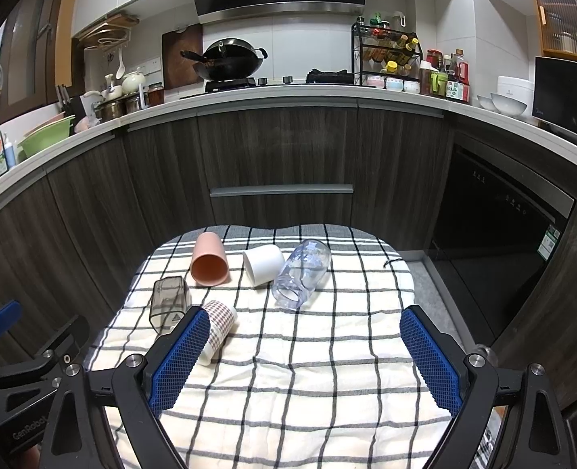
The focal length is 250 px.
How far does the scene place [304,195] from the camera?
1001 mm

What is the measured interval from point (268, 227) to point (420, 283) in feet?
2.517

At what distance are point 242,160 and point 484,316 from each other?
1.062m

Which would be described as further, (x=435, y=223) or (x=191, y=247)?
(x=435, y=223)

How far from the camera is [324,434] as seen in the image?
0.227m

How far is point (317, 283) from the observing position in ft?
1.381

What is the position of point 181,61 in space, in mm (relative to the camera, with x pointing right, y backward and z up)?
(-658, -1114, 1030)

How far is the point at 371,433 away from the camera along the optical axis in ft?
0.716

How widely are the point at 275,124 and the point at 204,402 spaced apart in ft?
2.801

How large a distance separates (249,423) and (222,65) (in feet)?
3.819

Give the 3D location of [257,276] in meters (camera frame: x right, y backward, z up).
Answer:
(-0.054, -0.429, -0.074)

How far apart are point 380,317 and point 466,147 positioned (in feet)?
2.443

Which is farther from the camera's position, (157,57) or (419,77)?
(157,57)

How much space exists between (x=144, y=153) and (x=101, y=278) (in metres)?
0.543

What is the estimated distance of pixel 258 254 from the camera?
438mm

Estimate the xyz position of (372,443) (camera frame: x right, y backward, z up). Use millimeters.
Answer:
(96, -207, -252)

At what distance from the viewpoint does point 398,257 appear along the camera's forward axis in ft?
1.649

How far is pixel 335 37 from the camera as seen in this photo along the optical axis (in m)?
1.054

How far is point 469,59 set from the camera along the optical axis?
636mm

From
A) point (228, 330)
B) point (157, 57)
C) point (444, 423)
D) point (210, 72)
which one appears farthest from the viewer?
point (157, 57)

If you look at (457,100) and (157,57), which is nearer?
(457,100)

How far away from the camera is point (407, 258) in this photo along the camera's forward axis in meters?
1.158

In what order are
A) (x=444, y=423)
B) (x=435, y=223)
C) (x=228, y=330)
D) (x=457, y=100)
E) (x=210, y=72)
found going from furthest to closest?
(x=435, y=223), (x=210, y=72), (x=457, y=100), (x=228, y=330), (x=444, y=423)
